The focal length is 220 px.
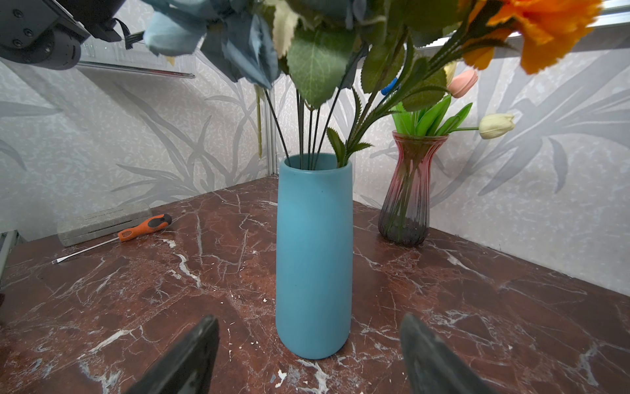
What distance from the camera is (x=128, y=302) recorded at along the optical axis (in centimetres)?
33.7

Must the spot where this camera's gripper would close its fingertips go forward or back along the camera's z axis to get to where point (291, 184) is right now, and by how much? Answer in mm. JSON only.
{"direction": "forward", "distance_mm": 109}

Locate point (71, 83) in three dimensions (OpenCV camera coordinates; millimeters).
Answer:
(-554, -254, 520)

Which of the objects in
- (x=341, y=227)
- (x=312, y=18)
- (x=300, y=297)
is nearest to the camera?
(x=312, y=18)

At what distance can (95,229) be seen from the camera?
48.2 centimetres

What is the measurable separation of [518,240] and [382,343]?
411 millimetres

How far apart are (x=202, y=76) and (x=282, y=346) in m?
0.757

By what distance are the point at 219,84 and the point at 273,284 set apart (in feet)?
2.204

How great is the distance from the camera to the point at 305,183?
0.643 feet

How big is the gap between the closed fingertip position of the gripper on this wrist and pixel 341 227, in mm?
130

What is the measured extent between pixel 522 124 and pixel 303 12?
53.8 centimetres

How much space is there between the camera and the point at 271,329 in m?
0.303

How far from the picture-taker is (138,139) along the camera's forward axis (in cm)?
63.7

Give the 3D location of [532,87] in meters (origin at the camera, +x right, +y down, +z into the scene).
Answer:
(0.416, -0.193, 0.408)

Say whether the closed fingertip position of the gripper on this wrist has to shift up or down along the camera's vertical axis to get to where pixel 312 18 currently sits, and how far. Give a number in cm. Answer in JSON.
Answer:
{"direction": "up", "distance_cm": 12.7}

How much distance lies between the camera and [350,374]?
0.255 meters

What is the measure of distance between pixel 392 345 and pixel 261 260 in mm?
253

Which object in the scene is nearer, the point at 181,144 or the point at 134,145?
the point at 134,145

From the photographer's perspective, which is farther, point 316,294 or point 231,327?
point 231,327

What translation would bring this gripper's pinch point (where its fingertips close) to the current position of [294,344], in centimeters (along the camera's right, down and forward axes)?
(-1.4, 11.1, 16.8)

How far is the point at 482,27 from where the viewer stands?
0.112 m

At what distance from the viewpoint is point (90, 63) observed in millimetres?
500

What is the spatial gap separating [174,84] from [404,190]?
0.705 meters

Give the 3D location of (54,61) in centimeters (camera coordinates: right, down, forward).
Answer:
(-25.9, -13.2, 22.7)

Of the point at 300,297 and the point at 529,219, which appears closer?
the point at 300,297

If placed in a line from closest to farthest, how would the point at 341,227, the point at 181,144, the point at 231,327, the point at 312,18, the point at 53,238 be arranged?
the point at 312,18 → the point at 341,227 → the point at 231,327 → the point at 53,238 → the point at 181,144

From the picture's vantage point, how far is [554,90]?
1.286ft
